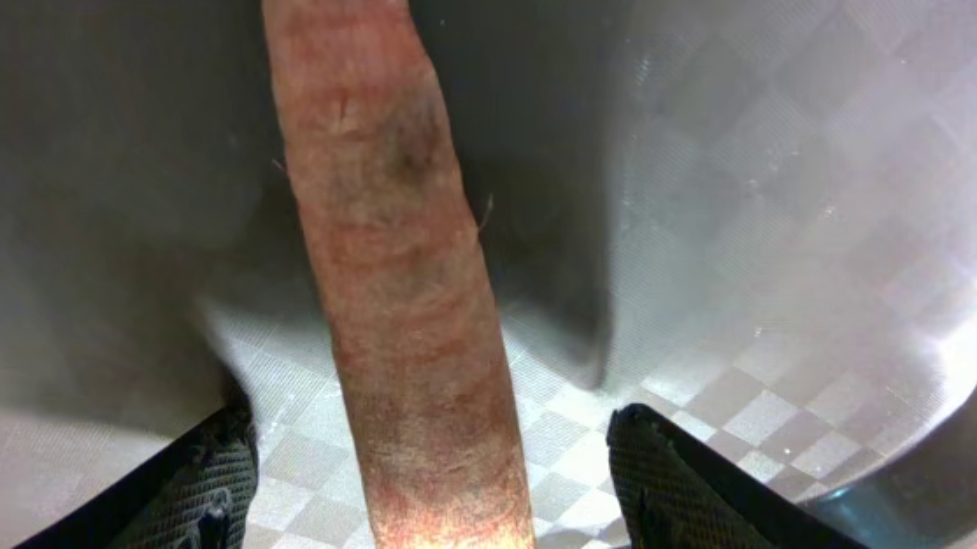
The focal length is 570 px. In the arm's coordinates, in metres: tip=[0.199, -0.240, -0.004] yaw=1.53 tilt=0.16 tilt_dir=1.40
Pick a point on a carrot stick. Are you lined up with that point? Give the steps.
Carrot stick: pixel (392, 232)
Spot straight below the gripper: (422, 435)
Error right in the image ≈ -0.006 m
Error up in the image ≈ 0.046 m
Image right, in the arm's axes = (cos(yaw), sin(yaw)) = (cos(1.53), sin(1.53)) = (0.041, 0.999)
Image up, in the arm's axes = (-sin(yaw), cos(yaw)) = (-0.999, 0.041)
Move = error right * image right + error up * image up = -0.006 * (0.041, 0.999) + 0.046 * (-0.999, 0.041) = (-0.046, -0.004) m
Target = tip + move = (0.199, -0.240) + (-0.046, -0.004) = (0.153, -0.244) m
Length of the move = sqrt((-0.046)^2 + (-0.004)^2) = 0.046 m
Lined up (within 0.02 m)? 0.046 >= 0.02, so no
